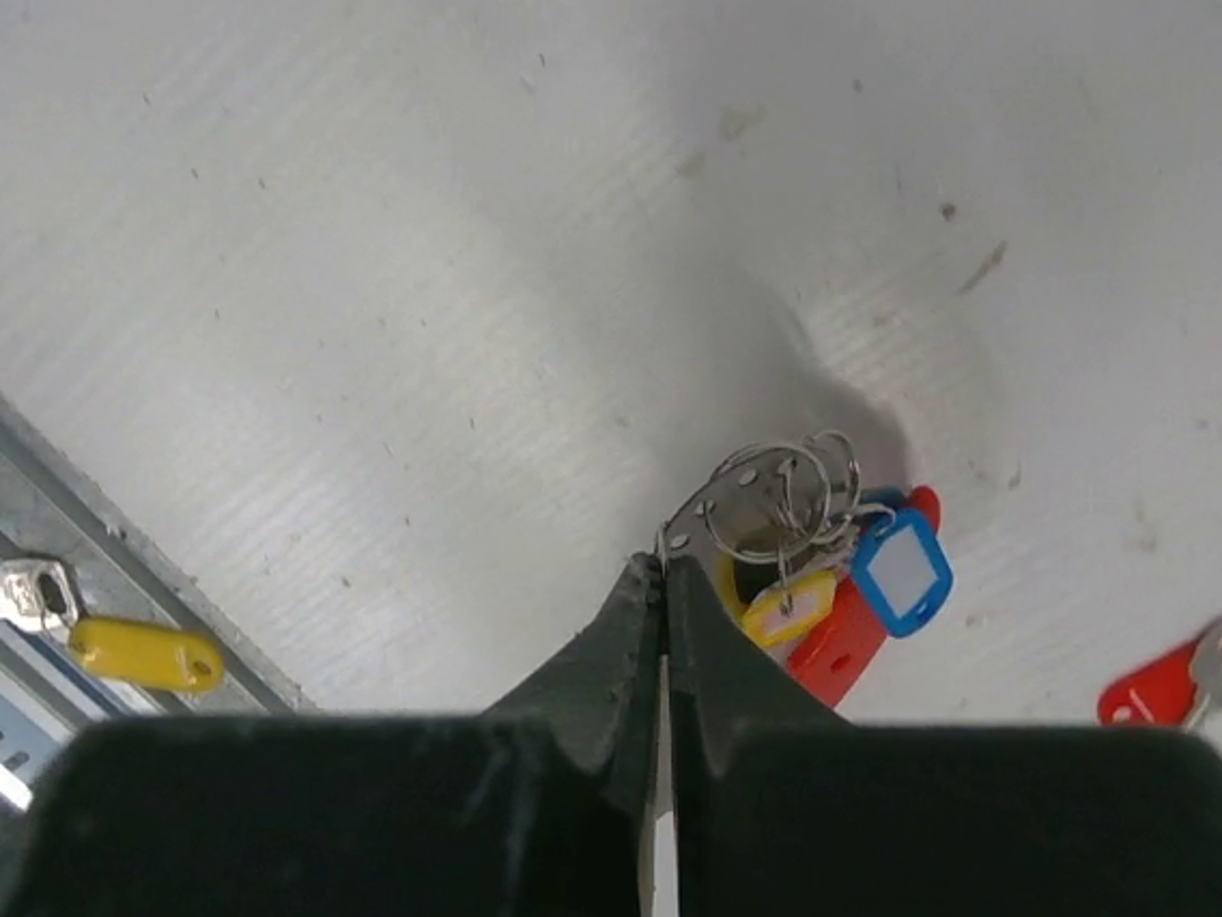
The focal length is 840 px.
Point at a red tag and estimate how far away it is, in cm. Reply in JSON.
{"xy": [1156, 694], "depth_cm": 23.9}
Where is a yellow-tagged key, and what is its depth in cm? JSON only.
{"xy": [134, 651], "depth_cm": 25.9}
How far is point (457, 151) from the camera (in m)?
0.196
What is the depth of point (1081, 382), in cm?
20.8
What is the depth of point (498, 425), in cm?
22.2
